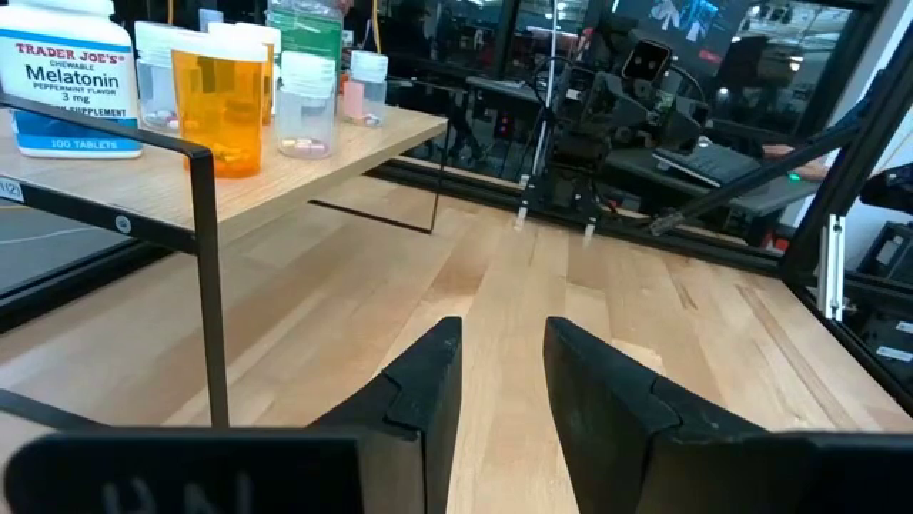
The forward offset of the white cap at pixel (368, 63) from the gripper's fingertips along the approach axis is 35.8cm.
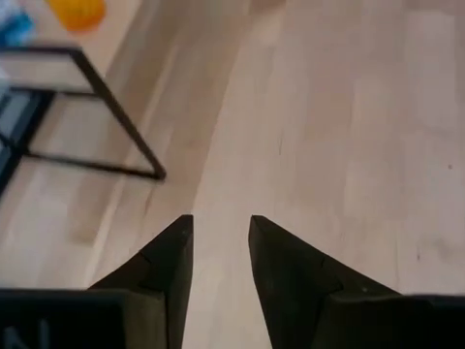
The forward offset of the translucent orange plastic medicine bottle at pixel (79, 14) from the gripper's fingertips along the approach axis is 18.9cm.
